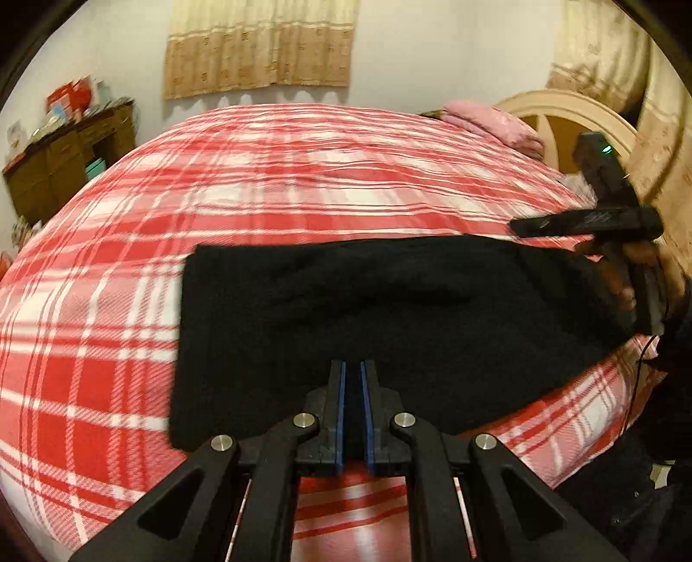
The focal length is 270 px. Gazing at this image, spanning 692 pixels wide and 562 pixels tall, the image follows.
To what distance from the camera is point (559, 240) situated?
325 mm

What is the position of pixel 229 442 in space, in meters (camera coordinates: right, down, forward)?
(-0.035, 0.043, 0.064)

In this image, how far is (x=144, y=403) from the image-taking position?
10.3 cm

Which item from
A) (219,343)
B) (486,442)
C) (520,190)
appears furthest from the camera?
(520,190)

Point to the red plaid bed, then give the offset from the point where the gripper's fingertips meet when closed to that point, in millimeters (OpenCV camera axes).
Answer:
(303, 182), offset (-57, -184, 187)

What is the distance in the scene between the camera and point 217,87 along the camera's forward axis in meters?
1.399

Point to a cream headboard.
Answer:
(575, 117)

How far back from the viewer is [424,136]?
0.697 metres

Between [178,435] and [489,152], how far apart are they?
1.076 metres

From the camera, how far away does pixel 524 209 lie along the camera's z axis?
0.397 metres

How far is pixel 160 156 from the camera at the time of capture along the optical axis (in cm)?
33.4

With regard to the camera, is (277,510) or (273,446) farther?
(273,446)

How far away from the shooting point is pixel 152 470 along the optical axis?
83 millimetres

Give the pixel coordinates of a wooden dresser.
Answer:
(65, 160)

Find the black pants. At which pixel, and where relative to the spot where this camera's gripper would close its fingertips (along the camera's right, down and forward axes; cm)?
(381, 311), offset (2.0, -2.7, 3.0)

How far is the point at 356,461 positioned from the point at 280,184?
0.305 metres

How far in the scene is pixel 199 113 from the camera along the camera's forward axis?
5.091 ft

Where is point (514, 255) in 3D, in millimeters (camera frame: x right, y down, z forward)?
(170, -43, 231)

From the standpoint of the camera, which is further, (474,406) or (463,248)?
(463,248)

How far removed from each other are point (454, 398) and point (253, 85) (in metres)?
2.293

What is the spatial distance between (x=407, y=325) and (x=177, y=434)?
0.470 ft
